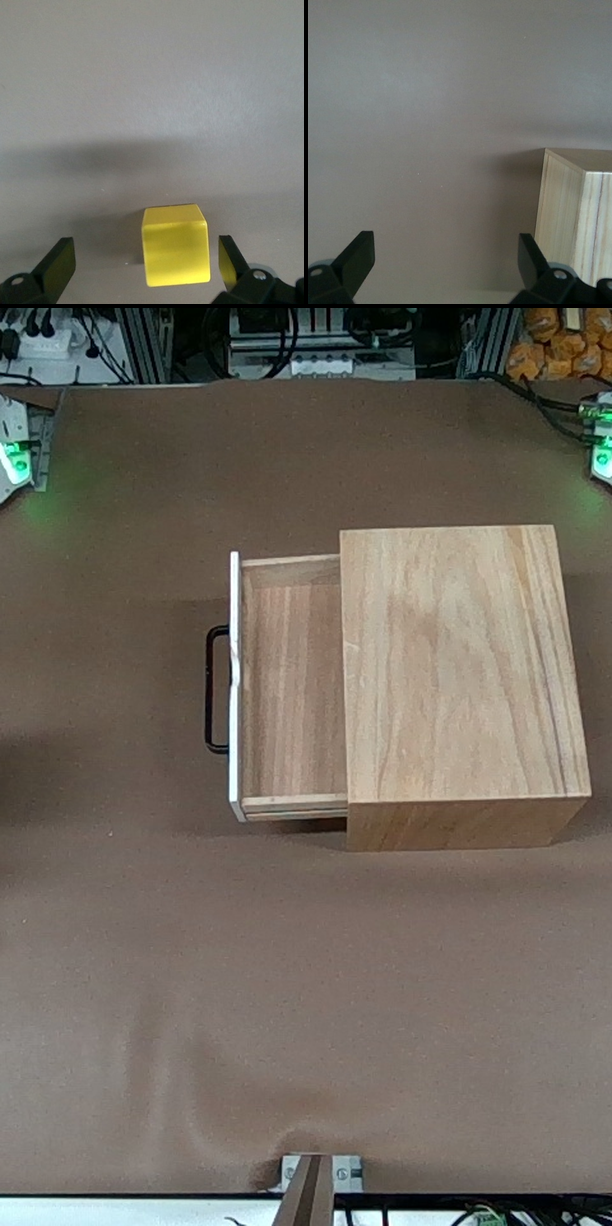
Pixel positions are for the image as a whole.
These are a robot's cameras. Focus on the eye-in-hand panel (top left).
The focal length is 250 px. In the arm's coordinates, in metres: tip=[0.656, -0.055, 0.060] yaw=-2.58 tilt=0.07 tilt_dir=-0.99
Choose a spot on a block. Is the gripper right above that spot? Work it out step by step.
Block: at (174, 245)
Spot straight below the gripper: (148, 231)
Error right in the image ~ 0.020 m
Error up in the image ~ -0.010 m
Image right, in the arm's axes = (cos(yaw), sin(yaw)) = (cos(-2.58), sin(-2.58)) = (-0.846, -0.533)
Image up, in the arm's axes = (-sin(yaw), cos(yaw)) = (0.533, -0.846)
Move = error right * image right + error up * image up = 0.020 * (-0.846, -0.533) + (-0.010) * (0.533, -0.846) = (-0.022, -0.002) m
New position = tip + move = (0.656, -0.055) + (-0.022, -0.002) = (0.634, -0.057) m
Length of the move = sqrt((-0.022)**2 + (-0.002)**2) = 0.022 m
Lined up (within 0.02 m)? 0.022 >= 0.02, so no
